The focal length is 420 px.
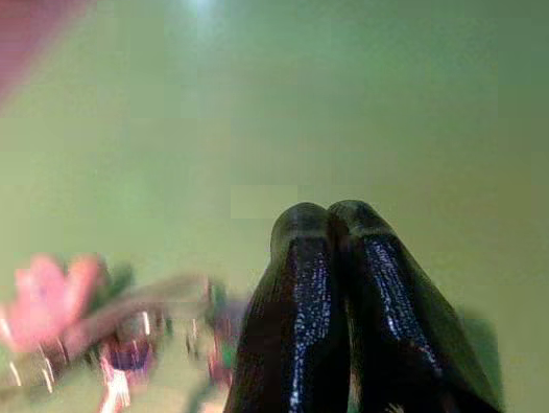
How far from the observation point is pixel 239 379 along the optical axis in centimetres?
6.2

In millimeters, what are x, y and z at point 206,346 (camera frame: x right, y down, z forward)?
(-26, 53, 164)

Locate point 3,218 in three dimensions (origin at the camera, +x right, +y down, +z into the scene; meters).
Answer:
(-0.122, 0.005, 0.197)

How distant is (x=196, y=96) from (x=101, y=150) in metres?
0.059

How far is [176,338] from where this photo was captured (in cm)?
16.5

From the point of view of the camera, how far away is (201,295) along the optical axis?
0.174m

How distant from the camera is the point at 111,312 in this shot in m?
0.170

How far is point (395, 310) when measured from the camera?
0.062 metres

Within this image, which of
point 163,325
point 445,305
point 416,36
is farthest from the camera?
point 416,36

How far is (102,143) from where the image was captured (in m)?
0.223

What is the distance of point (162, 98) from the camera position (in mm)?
241

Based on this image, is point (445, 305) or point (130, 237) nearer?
point (445, 305)

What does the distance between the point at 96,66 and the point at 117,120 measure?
0.050 m

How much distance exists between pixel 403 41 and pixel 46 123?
221 millimetres

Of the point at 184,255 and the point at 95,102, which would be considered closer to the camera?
the point at 184,255

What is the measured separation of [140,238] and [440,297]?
0.148 meters

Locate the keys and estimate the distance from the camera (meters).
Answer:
(130, 354), 0.163 meters

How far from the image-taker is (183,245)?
18.8cm
